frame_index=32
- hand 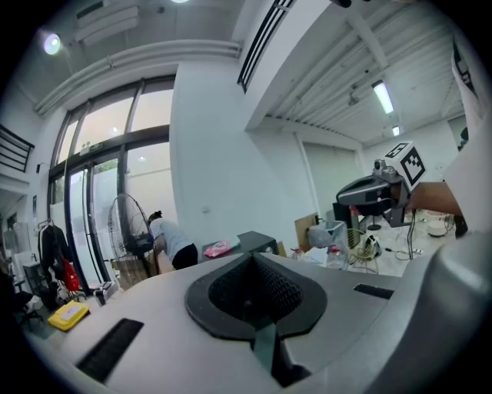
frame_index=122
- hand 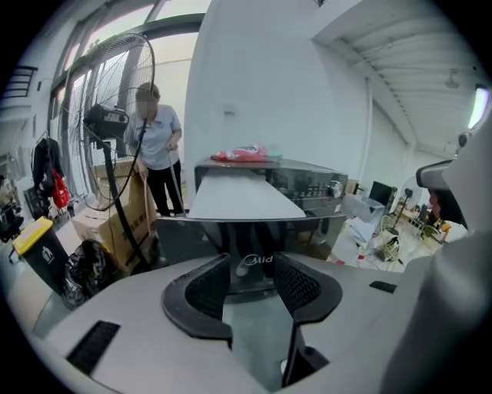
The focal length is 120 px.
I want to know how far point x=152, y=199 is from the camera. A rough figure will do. approximately 3 ft
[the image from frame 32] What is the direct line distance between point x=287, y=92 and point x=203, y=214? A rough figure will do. approximately 7 ft
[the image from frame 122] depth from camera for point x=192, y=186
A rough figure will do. approximately 3 ft
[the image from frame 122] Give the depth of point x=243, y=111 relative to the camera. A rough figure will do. approximately 3 ft
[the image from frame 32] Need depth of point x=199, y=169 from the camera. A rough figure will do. approximately 5 ft
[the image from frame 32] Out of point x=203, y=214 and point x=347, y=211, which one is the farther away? point x=347, y=211
